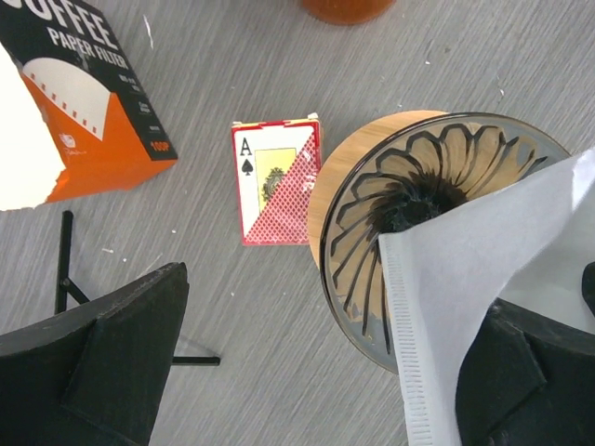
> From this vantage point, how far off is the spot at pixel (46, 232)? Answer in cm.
37.0 cm
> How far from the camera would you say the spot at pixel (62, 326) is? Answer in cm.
8.8 cm
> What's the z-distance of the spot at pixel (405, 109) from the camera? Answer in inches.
11.5 in
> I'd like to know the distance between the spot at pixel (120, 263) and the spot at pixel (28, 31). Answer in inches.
7.8 in
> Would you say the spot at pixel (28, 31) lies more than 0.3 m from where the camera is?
nope
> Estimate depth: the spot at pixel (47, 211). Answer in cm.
36.5 cm
